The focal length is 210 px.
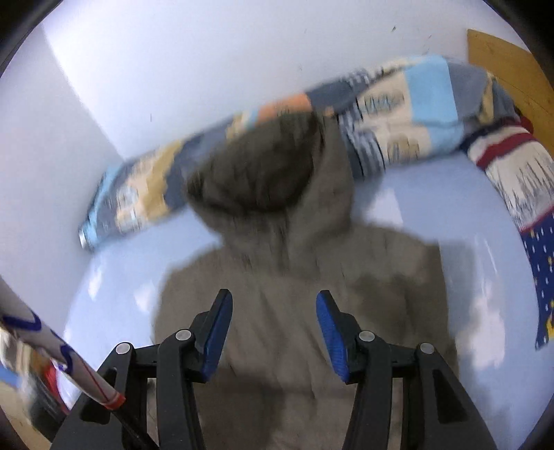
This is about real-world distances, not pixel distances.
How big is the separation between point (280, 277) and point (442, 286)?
0.238m

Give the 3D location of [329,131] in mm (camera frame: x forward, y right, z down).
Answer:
(281, 82, -160)

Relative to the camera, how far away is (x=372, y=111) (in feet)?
1.352

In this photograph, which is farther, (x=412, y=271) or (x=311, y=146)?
(x=311, y=146)

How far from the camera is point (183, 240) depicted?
53.6 cm

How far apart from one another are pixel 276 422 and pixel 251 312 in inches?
6.47

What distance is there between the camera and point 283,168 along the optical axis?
1.100 feet

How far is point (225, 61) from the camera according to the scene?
0.602m

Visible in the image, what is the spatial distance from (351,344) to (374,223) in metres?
0.321

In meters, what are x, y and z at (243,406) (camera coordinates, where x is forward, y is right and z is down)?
(0.229, -0.042, 0.235)

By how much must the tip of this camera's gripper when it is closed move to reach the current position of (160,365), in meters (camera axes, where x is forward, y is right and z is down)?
(-0.072, -0.040, 0.008)

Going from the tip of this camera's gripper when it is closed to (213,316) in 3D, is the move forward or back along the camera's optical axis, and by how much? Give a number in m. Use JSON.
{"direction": "back", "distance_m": 0.040}

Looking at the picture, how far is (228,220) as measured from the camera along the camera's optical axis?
15.02 inches

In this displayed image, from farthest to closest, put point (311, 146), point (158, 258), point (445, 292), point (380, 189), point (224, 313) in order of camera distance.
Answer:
point (158, 258) > point (380, 189) > point (311, 146) > point (445, 292) > point (224, 313)

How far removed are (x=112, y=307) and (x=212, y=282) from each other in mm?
444

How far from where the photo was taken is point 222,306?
0.317 ft

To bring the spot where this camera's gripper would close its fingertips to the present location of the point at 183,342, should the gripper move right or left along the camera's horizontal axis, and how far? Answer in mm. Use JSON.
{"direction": "left", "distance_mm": 36}

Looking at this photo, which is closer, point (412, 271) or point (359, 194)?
point (412, 271)

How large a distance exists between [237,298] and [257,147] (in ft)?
0.727

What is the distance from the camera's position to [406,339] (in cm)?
20.8

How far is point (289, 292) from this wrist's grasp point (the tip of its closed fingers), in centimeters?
16.1

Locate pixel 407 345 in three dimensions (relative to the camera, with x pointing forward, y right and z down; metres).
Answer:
(0.202, 0.167, 0.134)

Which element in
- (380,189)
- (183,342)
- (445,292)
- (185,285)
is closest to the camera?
(183,342)

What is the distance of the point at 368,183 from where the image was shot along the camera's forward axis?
43.5cm

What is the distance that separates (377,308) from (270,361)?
0.148 m

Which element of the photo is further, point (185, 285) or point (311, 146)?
point (185, 285)

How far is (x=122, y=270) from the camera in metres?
0.568
